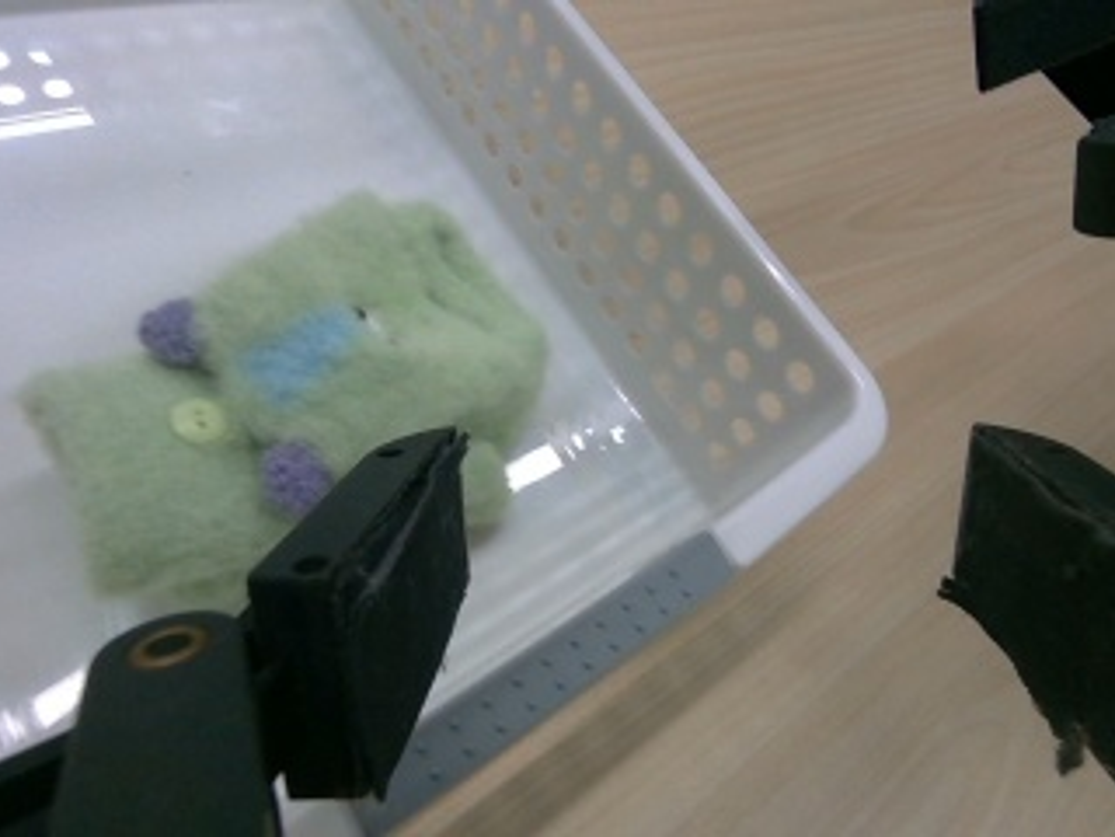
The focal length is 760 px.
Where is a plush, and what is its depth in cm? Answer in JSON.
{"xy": [353, 340], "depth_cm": 17.7}
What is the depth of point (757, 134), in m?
0.365
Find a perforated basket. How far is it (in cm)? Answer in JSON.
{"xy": [141, 130], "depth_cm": 24.1}
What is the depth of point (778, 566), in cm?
25.3
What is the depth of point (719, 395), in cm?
22.5
